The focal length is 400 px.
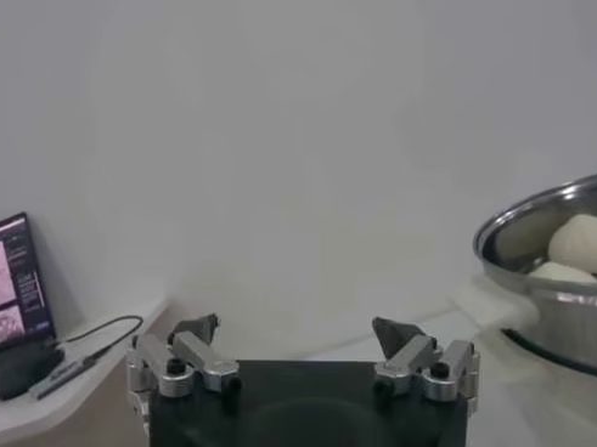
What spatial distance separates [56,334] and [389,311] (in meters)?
0.655

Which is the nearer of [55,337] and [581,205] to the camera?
[581,205]

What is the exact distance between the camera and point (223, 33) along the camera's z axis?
0.723 meters

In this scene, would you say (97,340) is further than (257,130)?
No

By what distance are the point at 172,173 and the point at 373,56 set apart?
16.76 inches

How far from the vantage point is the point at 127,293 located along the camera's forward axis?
81.1 centimetres

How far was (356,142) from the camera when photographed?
72.5 centimetres

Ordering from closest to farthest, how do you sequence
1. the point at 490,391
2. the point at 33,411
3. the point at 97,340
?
the point at 33,411 → the point at 490,391 → the point at 97,340

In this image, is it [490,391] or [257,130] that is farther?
[257,130]

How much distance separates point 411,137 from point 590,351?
1.583 feet

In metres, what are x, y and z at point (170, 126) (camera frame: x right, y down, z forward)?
(-0.244, -0.184, 0.756)

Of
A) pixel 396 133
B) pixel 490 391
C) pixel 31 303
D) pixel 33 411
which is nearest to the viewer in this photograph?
pixel 33 411

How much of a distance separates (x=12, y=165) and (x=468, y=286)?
2.872ft

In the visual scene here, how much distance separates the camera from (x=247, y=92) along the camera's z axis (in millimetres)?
733

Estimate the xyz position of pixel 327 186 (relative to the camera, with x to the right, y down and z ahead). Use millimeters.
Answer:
(53, -68, 741)

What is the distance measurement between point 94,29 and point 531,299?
2.728 ft

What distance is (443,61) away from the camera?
27.25 inches

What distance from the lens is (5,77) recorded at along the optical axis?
2.543 ft

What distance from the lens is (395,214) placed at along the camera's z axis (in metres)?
0.736

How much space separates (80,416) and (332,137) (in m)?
0.816

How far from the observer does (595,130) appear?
0.687 meters

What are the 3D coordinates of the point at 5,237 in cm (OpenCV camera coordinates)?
(-60.9, 2.9, 79.8)

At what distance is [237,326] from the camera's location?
2.609ft
